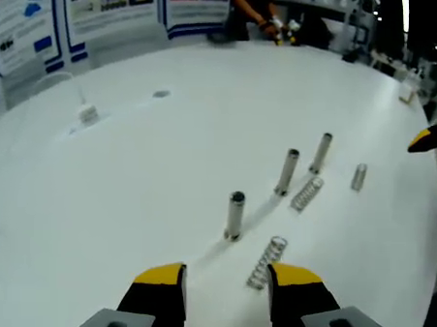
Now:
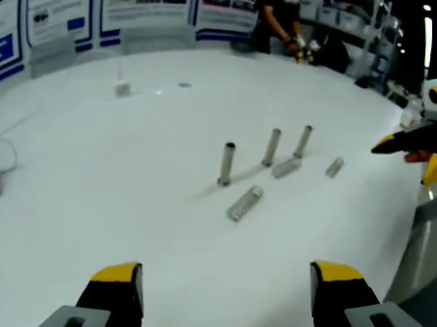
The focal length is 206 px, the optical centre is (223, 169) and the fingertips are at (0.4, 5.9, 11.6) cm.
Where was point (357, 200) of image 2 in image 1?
[389, 211]
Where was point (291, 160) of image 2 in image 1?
[310, 181]
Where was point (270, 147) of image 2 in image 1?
[286, 174]
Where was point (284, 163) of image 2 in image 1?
[304, 190]
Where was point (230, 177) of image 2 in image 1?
[240, 230]
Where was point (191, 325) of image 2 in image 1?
out of view
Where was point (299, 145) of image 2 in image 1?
[317, 158]
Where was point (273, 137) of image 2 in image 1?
[289, 162]
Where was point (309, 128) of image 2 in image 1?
[328, 136]
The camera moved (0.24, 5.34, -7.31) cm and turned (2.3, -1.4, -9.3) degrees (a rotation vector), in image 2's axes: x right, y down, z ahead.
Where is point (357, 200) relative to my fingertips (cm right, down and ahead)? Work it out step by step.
Match in image 1: (389, 211)
Lens distortion: too large to triangulate
Depth by eye ~ 26.6 cm
Right of the camera ~ 20.5 cm
Down from the camera ~ 4.8 cm
From the fingertips = (right, down, depth) - fingertips = (20.5, 4.8, 26.6) - (0.4, 5.9, 11.6) = (20.1, -1.1, 15.0) cm
If I closed now, would that point be between the fingertips? no
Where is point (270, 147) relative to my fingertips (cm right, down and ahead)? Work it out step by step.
Match in image 1: (286, 174)
Lens distortion: small
Without the rotation = (286, 174) rotated by (-2.3, 1.4, 9.3) degrees = (289, 193)
Parallax in y = 193 - 147 = 46 px
Pixels from centre = 193 - 169 = 24 px
Depth = (focal length * move down - pixels from centre * move ahead) / parallax = (206 * 5.34 - 24 * (-7.31)) / 46 = (1100.04 - (-175.44)) / 46 = 1275.48 / 46 = 27.7 cm
Right of the camera ~ 6.5 cm
Down from the camera ~ -3.0 cm
From the fingertips = (right, down, depth) - fingertips = (6.5, -3.0, 27.7) - (0.4, 5.9, 11.6) = (6.1, -8.9, 16.1) cm
If I closed now, would that point be between the fingertips? no
